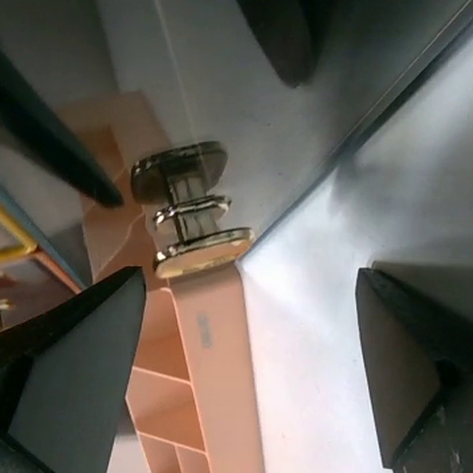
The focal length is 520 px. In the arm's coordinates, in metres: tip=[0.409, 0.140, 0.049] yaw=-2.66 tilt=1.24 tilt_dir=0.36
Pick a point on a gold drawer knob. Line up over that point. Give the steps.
Gold drawer knob: pixel (184, 212)
Going straight down, the gripper lands at: (356, 252)
Error right in the picture ≈ -0.005 m
Error up in the picture ≈ 0.026 m
Picture right, in the arm's axes = (cos(yaw), sin(yaw)) = (cos(-2.66), sin(-2.66)) = (-0.886, -0.463)
Picture up, in the arm's axes = (-sin(yaw), cos(yaw)) = (0.463, -0.886)
Move = error right × picture right + error up × picture up = -0.005 × (-0.886, -0.463) + 0.026 × (0.463, -0.886) = (0.016, -0.021) m
Target = tip + move = (0.409, 0.140) + (0.016, -0.021) = (0.425, 0.119) m
Length of the move = √(0.016² + (-0.021)²) = 0.026 m
Lined up already (within 0.02 m)? 0.026 ≥ 0.02, so no
